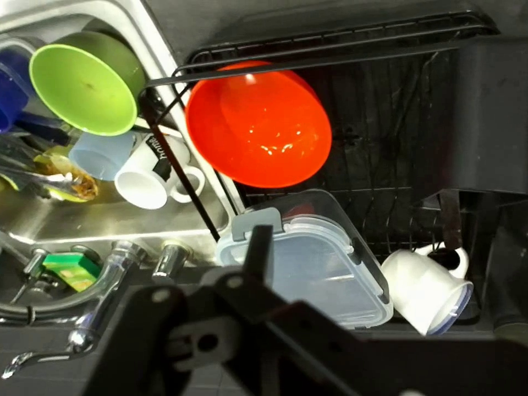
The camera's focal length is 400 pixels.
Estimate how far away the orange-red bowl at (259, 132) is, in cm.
40.3
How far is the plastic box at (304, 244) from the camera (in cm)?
43.7
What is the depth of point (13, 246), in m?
0.790
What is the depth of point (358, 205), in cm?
50.4
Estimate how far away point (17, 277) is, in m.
0.850
